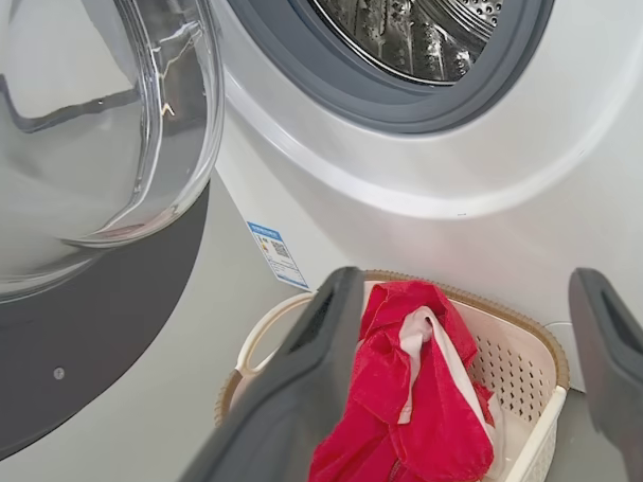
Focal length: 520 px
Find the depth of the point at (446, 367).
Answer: approximately 17.9 inches
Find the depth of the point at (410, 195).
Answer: approximately 20.2 inches
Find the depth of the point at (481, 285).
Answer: approximately 19.7 inches
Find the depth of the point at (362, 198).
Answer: approximately 21.5 inches
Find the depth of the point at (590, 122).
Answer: approximately 12.9 inches
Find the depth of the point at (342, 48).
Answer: approximately 21.9 inches
